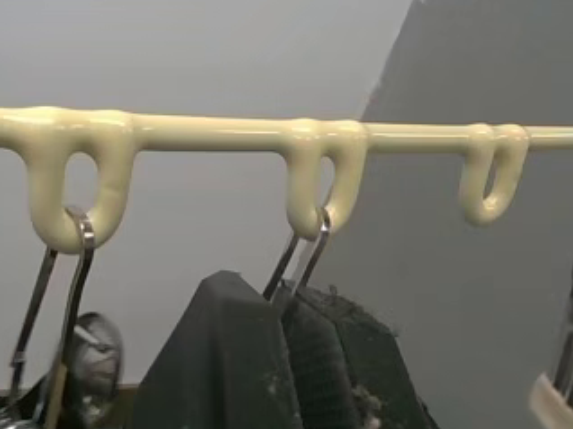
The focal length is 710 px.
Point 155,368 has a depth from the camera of 3.1in.
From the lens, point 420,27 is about 39.9in away.
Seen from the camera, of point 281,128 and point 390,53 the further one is point 390,53.
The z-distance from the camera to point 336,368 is 3.0in.
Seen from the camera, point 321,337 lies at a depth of 3.2in.
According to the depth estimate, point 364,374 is 3.0in from the camera.
